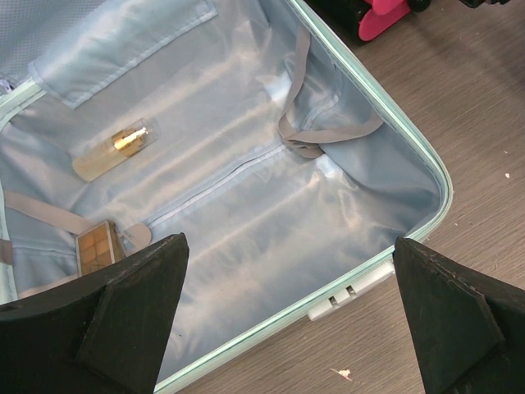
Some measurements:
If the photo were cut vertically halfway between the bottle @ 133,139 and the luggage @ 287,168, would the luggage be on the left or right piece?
right

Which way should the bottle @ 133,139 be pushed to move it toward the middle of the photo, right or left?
right

